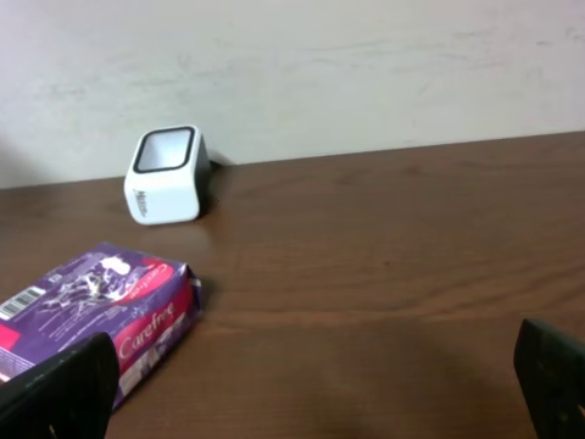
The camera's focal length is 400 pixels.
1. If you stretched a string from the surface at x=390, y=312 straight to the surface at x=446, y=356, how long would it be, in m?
0.057
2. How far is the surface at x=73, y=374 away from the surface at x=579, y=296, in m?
0.353
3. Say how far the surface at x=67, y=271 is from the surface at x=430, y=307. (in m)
0.299
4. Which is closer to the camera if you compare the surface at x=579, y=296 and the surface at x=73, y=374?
surface at x=73, y=374
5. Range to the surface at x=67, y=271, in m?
0.329
